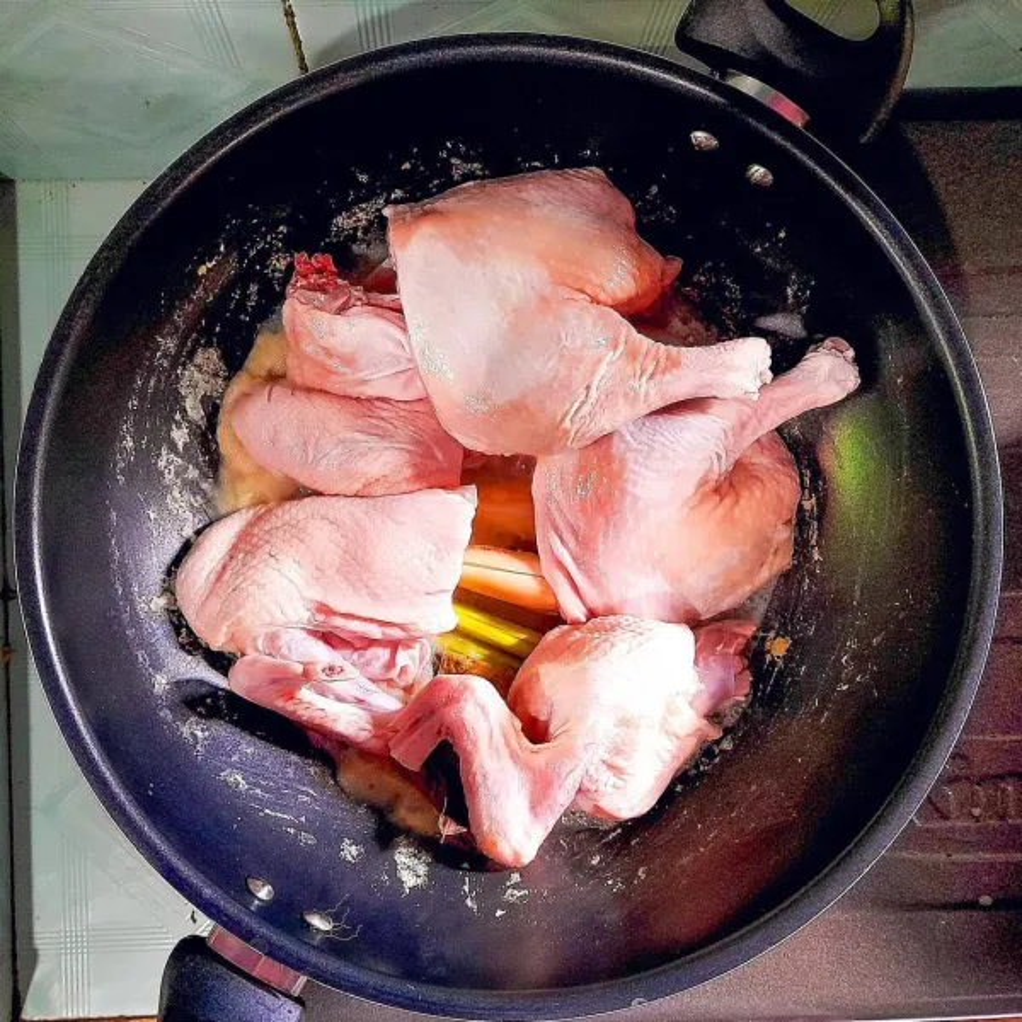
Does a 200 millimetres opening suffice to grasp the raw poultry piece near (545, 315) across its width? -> Yes.
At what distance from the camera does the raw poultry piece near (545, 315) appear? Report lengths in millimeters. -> 511 millimetres.
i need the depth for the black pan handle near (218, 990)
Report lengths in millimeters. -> 520 millimetres.
